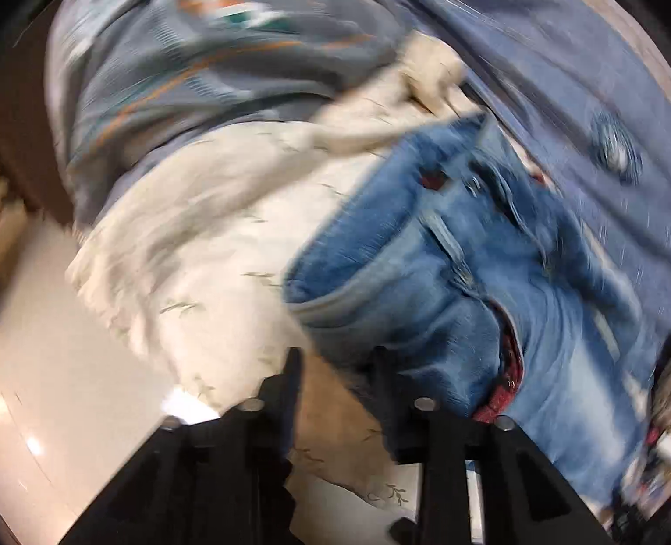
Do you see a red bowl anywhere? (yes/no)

no

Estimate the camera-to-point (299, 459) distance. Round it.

Close to 0.11 metres.

